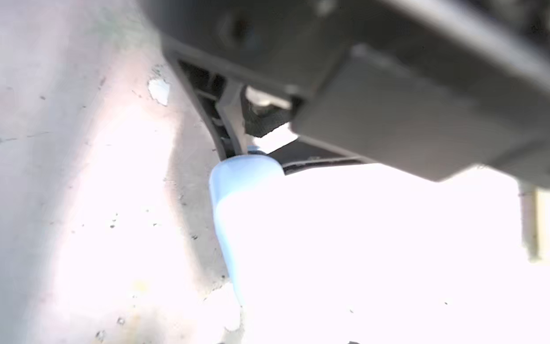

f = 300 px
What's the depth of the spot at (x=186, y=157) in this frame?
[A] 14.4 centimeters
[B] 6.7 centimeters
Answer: A
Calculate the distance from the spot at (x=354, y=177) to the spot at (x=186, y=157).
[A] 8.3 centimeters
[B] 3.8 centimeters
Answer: A
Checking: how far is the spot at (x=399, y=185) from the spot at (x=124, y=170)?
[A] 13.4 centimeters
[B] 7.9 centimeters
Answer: A
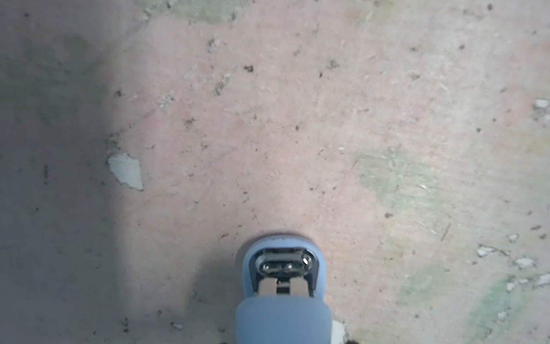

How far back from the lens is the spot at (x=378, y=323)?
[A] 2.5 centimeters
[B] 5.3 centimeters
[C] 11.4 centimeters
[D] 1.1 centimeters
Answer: C
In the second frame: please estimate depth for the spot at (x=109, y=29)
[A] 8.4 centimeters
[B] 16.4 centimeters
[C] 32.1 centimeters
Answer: A
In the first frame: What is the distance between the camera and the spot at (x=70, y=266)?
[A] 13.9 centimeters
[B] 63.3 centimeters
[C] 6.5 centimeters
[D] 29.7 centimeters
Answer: A
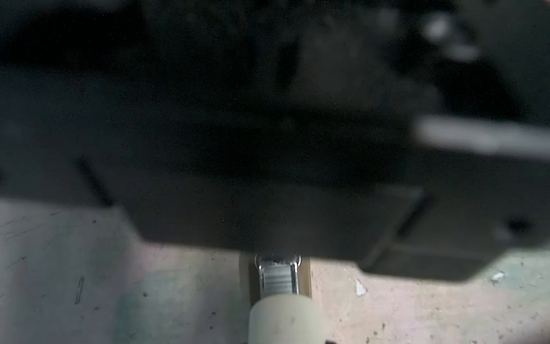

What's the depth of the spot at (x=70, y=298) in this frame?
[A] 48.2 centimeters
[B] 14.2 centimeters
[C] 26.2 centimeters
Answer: B
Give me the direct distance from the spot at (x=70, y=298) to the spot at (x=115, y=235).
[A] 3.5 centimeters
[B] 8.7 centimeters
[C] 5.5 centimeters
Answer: A
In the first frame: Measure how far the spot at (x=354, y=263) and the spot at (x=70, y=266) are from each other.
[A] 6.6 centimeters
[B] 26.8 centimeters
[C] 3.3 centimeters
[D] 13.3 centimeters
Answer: D
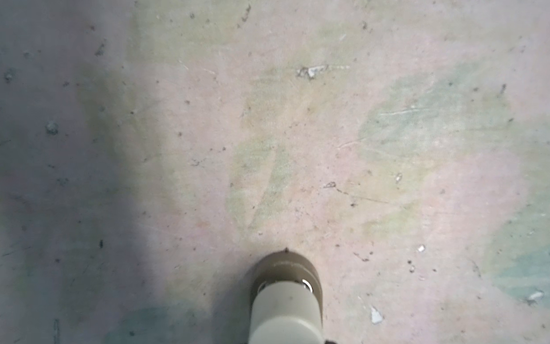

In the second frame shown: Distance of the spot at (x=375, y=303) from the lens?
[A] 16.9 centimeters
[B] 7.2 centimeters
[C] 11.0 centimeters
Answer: C
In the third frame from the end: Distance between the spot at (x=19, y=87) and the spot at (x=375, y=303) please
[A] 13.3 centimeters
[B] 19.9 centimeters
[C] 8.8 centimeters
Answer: A
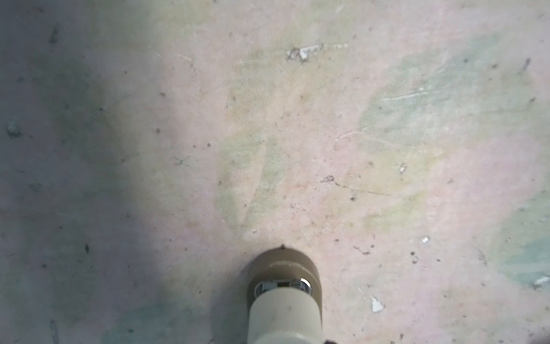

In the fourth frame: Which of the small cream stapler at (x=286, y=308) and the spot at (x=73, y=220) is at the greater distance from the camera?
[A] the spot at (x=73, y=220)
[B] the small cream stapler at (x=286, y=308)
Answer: A
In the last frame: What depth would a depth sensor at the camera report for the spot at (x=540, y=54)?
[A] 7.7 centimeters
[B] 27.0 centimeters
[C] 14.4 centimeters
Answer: A
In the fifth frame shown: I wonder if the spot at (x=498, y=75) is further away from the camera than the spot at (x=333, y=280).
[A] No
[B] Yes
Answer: A
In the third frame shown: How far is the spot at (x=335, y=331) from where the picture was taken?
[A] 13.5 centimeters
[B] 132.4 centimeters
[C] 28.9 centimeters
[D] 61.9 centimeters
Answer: A
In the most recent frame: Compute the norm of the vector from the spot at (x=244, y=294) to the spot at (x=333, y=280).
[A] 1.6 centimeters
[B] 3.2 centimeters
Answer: B
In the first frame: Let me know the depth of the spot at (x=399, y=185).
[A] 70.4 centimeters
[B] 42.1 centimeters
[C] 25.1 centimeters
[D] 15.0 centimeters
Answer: D
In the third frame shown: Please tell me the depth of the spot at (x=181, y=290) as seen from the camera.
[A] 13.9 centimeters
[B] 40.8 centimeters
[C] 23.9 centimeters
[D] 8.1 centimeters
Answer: A
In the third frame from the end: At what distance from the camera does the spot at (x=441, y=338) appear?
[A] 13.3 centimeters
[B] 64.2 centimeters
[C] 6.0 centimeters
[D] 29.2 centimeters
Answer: A
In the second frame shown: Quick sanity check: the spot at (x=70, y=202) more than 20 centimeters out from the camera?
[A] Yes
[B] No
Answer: B
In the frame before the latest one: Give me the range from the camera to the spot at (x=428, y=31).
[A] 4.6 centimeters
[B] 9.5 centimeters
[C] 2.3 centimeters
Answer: B
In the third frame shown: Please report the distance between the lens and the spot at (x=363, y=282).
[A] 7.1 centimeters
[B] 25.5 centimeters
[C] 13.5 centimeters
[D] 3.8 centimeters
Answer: C
